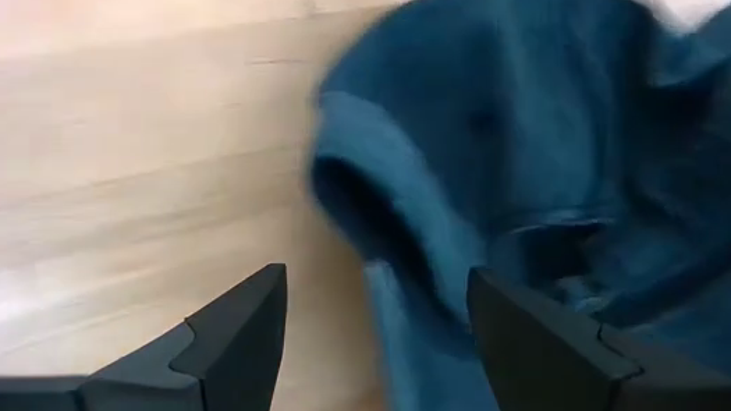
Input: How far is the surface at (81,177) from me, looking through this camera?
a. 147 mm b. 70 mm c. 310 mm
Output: a
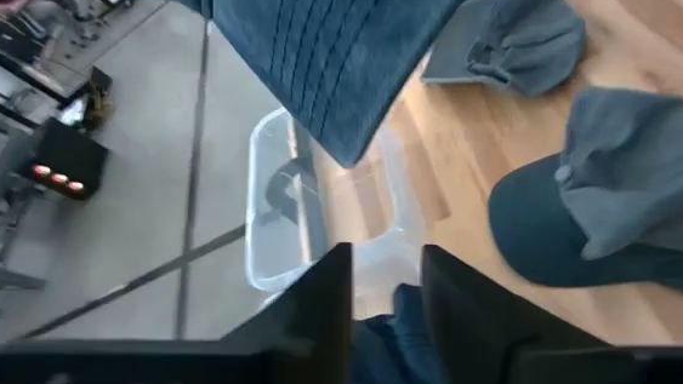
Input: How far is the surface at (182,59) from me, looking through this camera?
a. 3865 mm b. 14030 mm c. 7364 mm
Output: a
